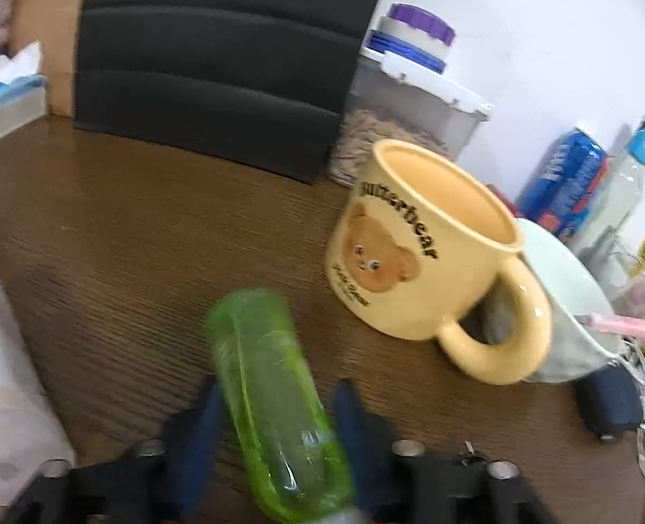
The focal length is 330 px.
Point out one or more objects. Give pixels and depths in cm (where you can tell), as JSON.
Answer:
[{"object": "yellow bear mug", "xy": [425, 258], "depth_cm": 14.0}, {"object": "green spray bottle", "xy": [269, 382], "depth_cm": 10.2}, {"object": "pale green bowl", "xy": [570, 312]}]

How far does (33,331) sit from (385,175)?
0.173 metres

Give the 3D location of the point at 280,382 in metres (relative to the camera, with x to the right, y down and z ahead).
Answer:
(-0.013, 0.040, 0.103)

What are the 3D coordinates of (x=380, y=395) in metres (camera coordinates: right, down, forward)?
(0.028, 0.061, 0.144)

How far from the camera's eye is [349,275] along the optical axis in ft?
0.557

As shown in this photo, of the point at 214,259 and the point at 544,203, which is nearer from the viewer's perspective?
the point at 214,259

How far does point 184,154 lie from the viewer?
0.245 metres

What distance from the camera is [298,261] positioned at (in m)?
0.192

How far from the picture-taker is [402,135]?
0.806 feet

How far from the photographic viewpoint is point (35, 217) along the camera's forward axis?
147 mm

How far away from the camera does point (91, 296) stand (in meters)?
0.127

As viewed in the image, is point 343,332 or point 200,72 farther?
point 200,72

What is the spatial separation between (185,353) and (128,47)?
0.252 metres

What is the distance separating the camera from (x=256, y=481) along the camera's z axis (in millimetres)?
83

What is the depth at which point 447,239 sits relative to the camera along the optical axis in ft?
0.434

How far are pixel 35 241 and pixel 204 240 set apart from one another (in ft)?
0.341

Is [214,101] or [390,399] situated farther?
[214,101]

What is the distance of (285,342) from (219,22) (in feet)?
0.750
